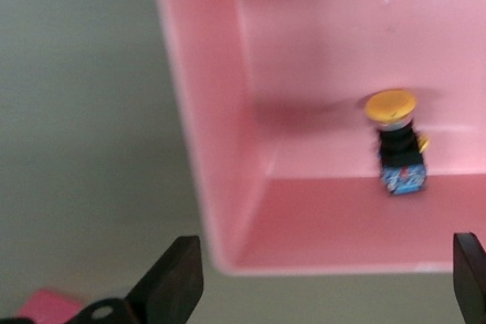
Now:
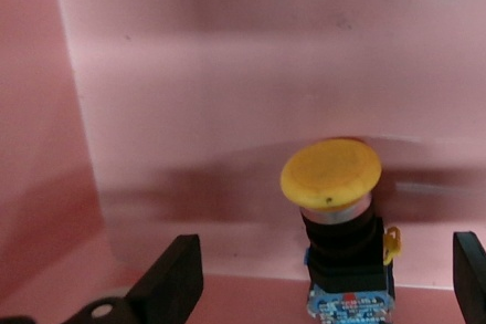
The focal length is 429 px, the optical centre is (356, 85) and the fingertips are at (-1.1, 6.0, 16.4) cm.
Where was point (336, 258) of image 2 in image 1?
[396, 151]
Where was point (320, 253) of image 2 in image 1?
[387, 149]
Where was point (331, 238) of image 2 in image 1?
[394, 138]
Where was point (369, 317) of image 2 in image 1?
[413, 184]
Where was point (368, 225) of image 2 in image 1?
[410, 131]
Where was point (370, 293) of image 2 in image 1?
[414, 168]
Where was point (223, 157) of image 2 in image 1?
[329, 105]
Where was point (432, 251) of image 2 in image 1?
[444, 149]
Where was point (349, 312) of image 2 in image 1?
[403, 181]
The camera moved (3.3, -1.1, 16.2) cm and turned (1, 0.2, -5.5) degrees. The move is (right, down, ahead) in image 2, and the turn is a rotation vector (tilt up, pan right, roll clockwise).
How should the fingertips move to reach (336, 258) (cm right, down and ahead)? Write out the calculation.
Match in image 1: (396, 151)
Lens distortion: small
With the camera's turn undone = (396, 151) rotated by (-1, -0.2, 5.5) degrees = (388, 162)
Shift in y = 162 − 258 = -96 px
Pixels from centre = 162 − 85 = 77 px
Depth = (focal length × move down − pixels from centre × move ahead) ÷ shift = (429 × (-1.1) − 77 × 16.2) ÷ (-96) = (-471.9 − 1247.4) ÷ (-96) = -1719.3 ÷ (-96) = 17.9 cm
Right of the camera = (x − centre x) × depth ÷ focal length = (336 − 356) × 17.9 ÷ 429 = -0.8 cm
Down from the camera = (y − centre y) × depth ÷ focal length = (258 − 85) × 17.9 ÷ 429 = 7.2 cm
Offset = (right, down, depth) − fingertips = (-0.8, 7.2, 17.9) − (-1.1, 6.0, 16.4) = (0.3, 1.2, 1.5) cm
Between the fingers? maybe
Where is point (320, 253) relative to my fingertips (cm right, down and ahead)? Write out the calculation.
Match in image 1: (387, 149)
Lens distortion: small
With the camera's turn undone = (387, 149) rotated by (-1, -0.2, 5.5) degrees = (379, 159)
Shift in y = 159 − 253 = -94 px
Pixels from centre = 159 − 85 = 74 px
Depth = (focal length × move down − pixels from centre × move ahead) ÷ shift = (429 × (-1.1) − 74 × 16.2) ÷ (-94) = (-471.9 − 1198.8) ÷ (-94) = -1670.7 ÷ (-94) = 17.8 cm
Right of the camera = (x − centre x) × depth ÷ focal length = (320 − 356) × 17.8 ÷ 429 = -1.5 cm
Down from the camera = (y − centre y) × depth ÷ focal length = (253 − 85) × 17.8 ÷ 429 = 7.0 cm
Offset = (right, down, depth) − fingertips = (-1.5, 7.0, 17.8) − (-1.1, 6.0, 16.4) = (-0.4, 1.0, 1.4) cm
Between the fingers? maybe
